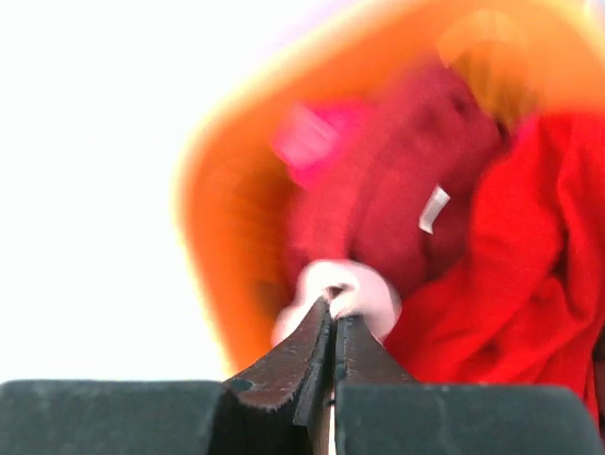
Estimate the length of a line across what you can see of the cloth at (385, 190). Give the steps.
Real span ≈ 9.9 cm
Opposite edges: (339, 151), (460, 254)
Span in pixels = √((460 − 339)² + (254 − 151)²) = 159 px
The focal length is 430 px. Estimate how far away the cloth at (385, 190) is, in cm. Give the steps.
Distance from the camera = focal length × real span / span in pixels = 430 × 9.9 / 159 = 26.8 cm
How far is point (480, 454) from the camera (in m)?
0.030
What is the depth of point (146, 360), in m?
0.471
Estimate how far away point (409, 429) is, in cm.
3.2
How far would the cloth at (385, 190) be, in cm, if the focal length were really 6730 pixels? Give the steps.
Distance from the camera = focal length × real span / span in pixels = 6730 × 9.9 / 159 = 419.0 cm
